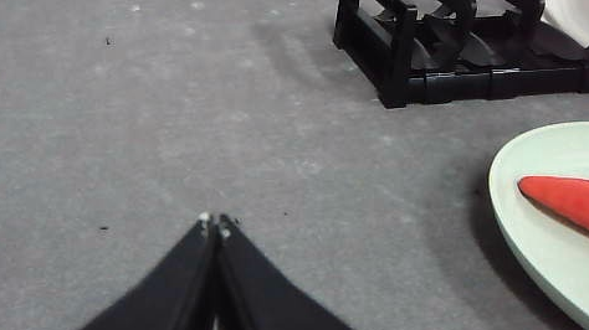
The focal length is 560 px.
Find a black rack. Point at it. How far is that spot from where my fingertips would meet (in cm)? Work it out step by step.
Where the fingertips would meet: at (214, 233), depth ≈ 13.3 cm
Black rack: at (449, 53), depth ≈ 41.8 cm
Ahead = object depth - fingertip depth = 41.8 - 13.3 = 28.5 cm
Right of the fingertips ≈ 17.3 cm
Down from the fingertips ≈ -7.6 cm
Distance = sqrt(ahead^2 + right^2 + down^2) = sqrt(28.5^2 + 17.3^2 + (-7.6)^2) = 34.2 cm
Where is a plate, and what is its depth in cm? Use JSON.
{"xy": [559, 256], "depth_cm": 28.9}
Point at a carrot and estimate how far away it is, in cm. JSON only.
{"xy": [573, 199], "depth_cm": 30.2}
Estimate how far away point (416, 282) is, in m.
0.278
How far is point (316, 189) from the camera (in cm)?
33.8
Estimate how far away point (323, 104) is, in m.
0.424
